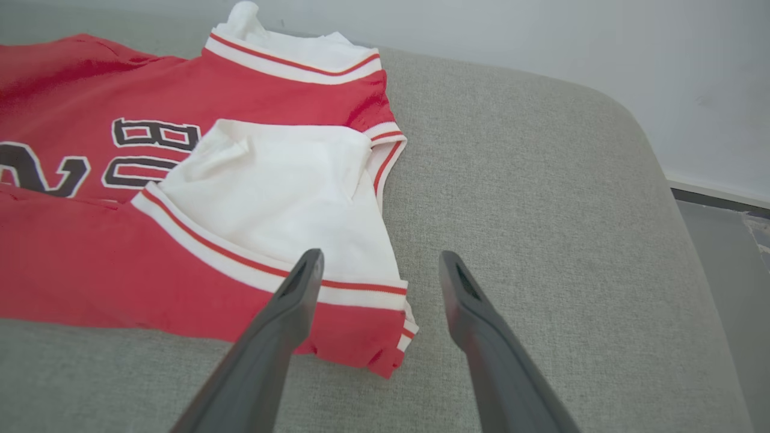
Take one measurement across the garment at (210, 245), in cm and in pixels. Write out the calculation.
Actual size ~ 13.4 cm
Opposite edges: (196, 336), (230, 120)
Size in pixels = sqrt((230 - 196)**2 + (336 - 120)**2) = 219 px
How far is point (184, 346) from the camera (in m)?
0.159
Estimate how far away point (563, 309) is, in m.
0.197
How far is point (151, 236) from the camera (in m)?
0.148
